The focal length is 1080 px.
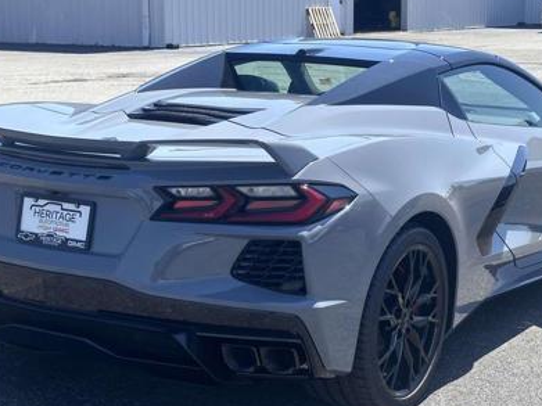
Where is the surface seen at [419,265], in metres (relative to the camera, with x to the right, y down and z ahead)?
(0.58, 0.24, 4.20)

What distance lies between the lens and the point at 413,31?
4133cm

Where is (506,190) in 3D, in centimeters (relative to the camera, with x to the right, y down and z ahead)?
(105, -6, 480)

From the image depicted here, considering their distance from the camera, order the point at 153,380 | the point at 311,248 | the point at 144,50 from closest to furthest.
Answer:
the point at 311,248 < the point at 153,380 < the point at 144,50

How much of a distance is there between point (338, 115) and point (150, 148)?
3.01ft

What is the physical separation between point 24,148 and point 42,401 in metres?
1.04

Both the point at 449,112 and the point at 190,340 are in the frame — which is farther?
the point at 449,112

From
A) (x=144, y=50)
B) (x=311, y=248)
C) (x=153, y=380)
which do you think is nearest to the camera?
(x=311, y=248)

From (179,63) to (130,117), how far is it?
67.9 feet

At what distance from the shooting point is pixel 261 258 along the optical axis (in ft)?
11.8

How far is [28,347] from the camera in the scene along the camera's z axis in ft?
12.9

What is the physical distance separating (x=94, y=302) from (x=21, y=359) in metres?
1.18

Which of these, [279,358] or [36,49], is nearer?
[279,358]

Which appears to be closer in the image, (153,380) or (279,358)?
(279,358)

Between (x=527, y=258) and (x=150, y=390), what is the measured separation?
6.23 ft

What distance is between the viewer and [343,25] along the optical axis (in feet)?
123

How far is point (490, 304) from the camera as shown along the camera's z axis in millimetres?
5741

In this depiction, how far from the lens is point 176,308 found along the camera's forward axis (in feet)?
11.8

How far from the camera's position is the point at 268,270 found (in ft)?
11.8

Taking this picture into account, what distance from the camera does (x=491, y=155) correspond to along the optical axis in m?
4.76

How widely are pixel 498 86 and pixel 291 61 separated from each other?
1104 mm

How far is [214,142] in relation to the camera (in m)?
3.75

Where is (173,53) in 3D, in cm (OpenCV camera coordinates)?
(-259, -400, 2897)
